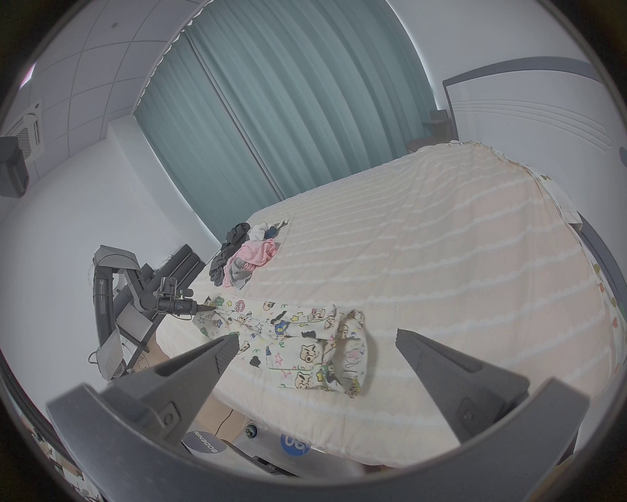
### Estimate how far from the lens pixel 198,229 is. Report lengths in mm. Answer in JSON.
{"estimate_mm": 2417}

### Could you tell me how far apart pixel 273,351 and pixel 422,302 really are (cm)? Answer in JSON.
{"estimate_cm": 34.9}

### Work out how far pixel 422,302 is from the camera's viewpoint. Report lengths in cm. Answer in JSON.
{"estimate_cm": 30.5}

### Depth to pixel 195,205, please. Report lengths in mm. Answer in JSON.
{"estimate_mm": 2292}

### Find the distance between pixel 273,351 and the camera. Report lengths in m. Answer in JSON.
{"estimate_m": 0.360}

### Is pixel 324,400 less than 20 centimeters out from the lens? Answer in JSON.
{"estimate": false}

